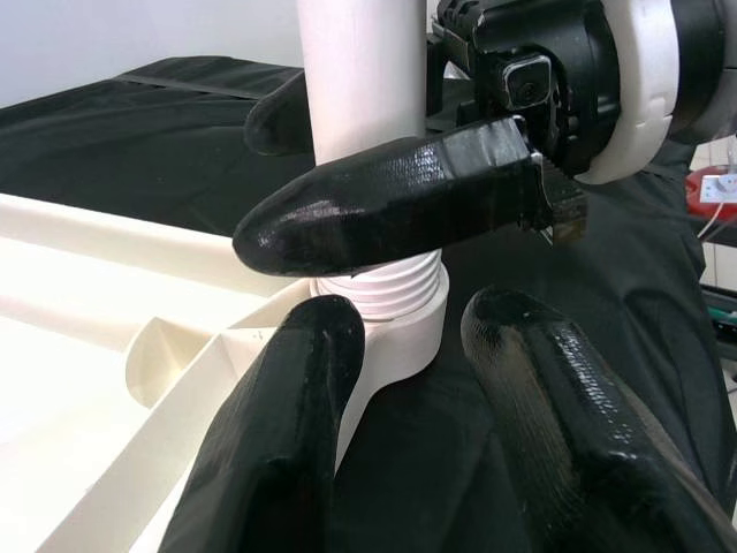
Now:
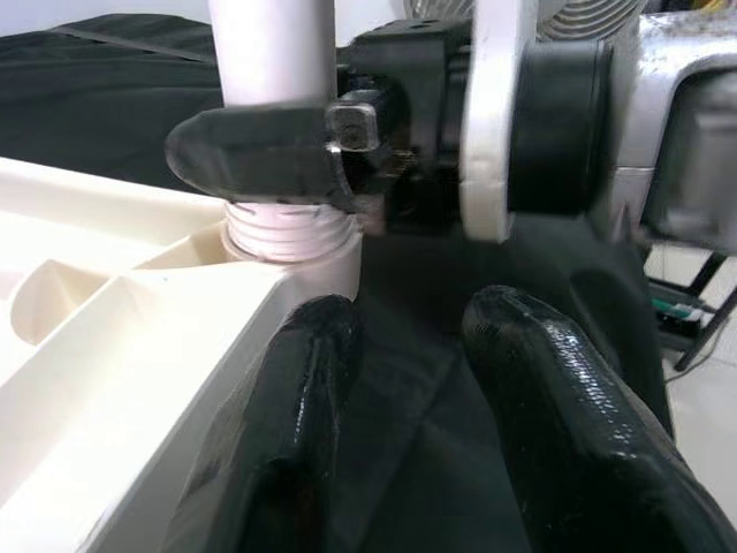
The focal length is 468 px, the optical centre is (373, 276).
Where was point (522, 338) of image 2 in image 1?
on the gripper
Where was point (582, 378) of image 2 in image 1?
on the gripper
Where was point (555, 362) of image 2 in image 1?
on the gripper
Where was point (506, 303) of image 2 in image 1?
on the gripper
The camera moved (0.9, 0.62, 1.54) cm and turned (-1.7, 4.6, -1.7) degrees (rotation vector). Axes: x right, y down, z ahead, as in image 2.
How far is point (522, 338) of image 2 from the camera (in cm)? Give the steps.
Same point in image 1: it moves with the camera, so can't triangulate
Depth: about 7.3 cm
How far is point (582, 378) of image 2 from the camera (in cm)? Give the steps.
Same point in image 1: it moves with the camera, so can't triangulate
Depth: about 6.3 cm
